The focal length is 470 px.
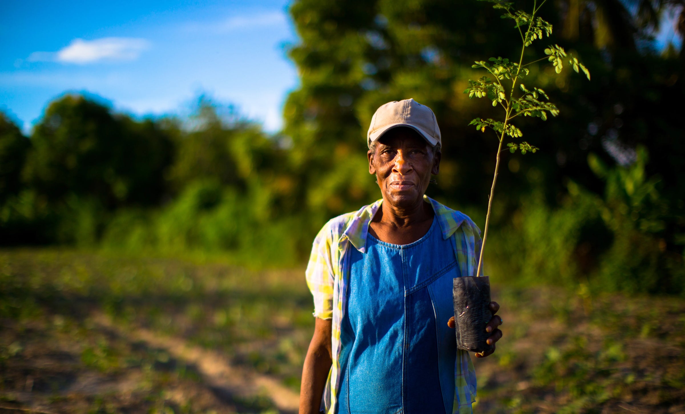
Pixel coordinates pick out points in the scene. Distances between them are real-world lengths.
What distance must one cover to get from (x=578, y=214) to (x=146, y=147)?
2332cm

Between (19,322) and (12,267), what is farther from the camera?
(12,267)

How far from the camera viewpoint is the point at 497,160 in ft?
6.10

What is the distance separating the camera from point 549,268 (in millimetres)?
8258

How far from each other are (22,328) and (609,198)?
28.5 ft

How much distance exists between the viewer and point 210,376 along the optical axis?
16.6 feet

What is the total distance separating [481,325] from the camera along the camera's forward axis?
1.72m

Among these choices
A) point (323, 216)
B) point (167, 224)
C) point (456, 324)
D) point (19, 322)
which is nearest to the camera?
point (456, 324)

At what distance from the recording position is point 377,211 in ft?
6.73

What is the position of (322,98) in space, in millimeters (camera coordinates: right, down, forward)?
(-475, -2601, 11188)

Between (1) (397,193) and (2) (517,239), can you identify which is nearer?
(1) (397,193)

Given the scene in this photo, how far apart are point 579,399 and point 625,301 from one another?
129 inches

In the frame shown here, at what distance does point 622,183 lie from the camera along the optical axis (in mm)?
7148

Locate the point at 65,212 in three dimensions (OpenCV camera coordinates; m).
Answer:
(-12.57, 0.25, 21.22)

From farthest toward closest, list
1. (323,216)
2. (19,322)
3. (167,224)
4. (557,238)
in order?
(167,224) > (323,216) > (557,238) > (19,322)

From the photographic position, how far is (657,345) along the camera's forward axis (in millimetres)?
4711

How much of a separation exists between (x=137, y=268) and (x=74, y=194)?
1186 cm

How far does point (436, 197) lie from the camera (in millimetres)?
9531

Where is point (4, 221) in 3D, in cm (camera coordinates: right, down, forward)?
(-1256, 52, 1738)

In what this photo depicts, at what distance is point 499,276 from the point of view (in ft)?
29.8

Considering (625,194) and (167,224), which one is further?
(167,224)

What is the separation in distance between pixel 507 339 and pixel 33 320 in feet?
21.1

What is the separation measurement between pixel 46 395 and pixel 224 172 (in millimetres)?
23091
